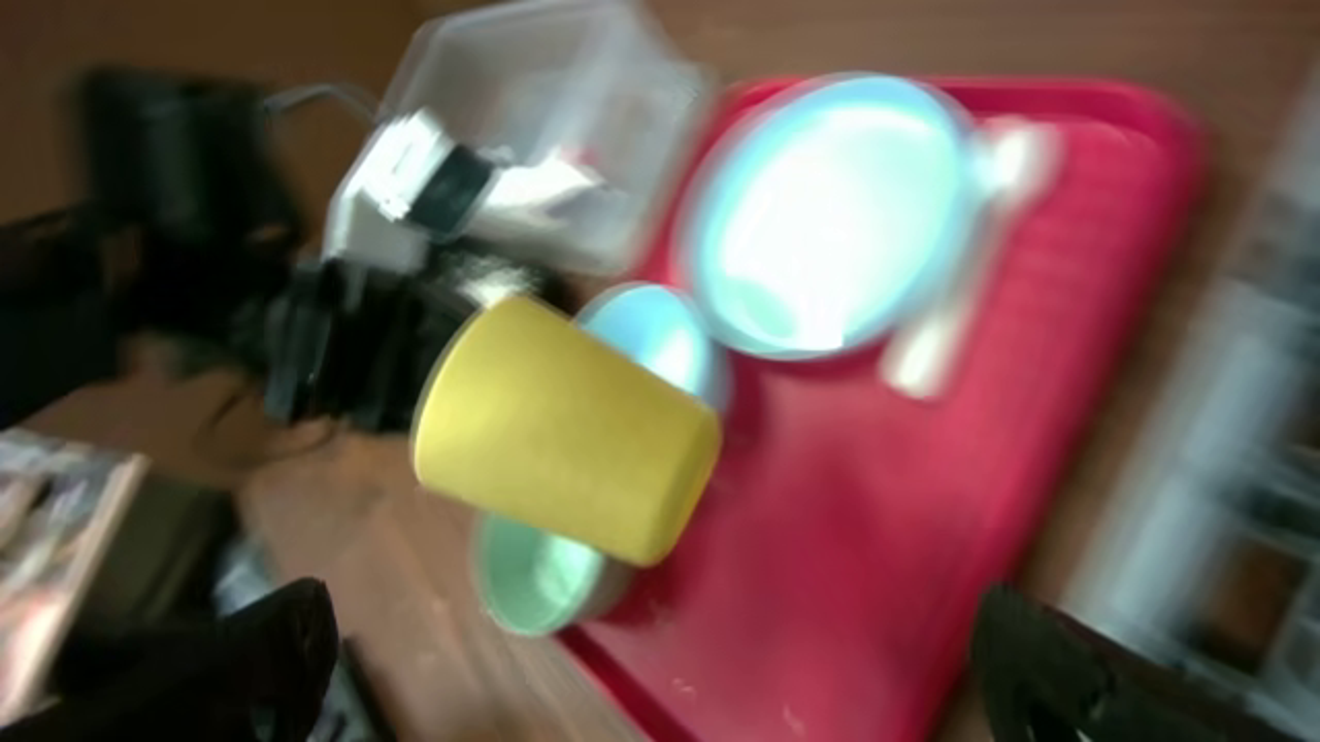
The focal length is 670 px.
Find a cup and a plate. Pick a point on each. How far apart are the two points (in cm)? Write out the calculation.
Cup: at (557, 427), depth ≈ 20.9 cm
Plate: at (836, 207), depth ≈ 41.0 cm
Difference across the image ≈ 18.5 cm
Depth difference = 41.0 - 20.9 = 20.1 cm
Distance = sqrt(difference across the image^2 + depth difference^2) = sqrt(18.5^2 + 20.1^2) = 27.3 cm
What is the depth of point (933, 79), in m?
0.396
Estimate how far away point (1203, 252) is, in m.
0.286
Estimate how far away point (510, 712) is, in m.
0.463
